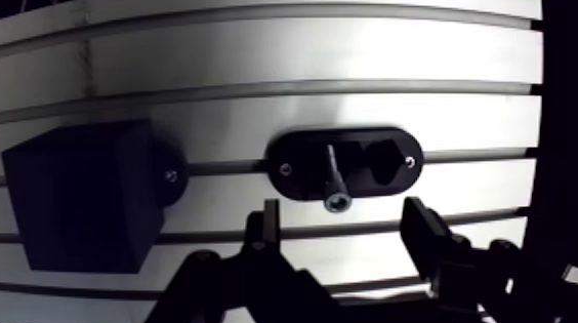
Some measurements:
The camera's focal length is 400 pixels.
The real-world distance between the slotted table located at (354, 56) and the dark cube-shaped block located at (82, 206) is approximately 18.5 centimetres.
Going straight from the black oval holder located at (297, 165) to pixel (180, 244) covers 10.4 centimetres.
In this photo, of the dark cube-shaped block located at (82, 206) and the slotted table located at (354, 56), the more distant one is the slotted table.
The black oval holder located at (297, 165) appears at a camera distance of 24.8 centimetres.
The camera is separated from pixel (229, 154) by 25.6 centimetres.
